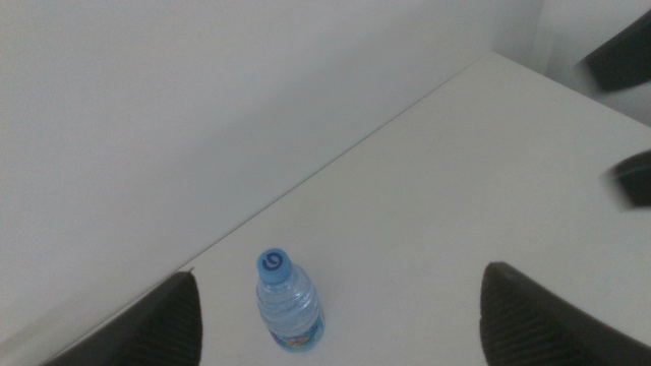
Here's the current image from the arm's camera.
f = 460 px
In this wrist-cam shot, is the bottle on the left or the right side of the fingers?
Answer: Left.
